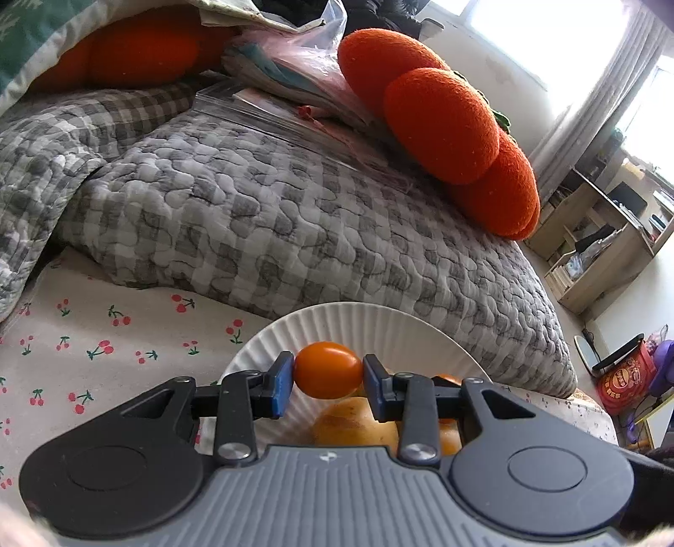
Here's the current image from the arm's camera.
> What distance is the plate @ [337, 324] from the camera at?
Approx. 19.6cm.
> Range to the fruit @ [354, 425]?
Approx. 14.6cm.
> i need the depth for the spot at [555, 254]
Approx. 191.3cm.
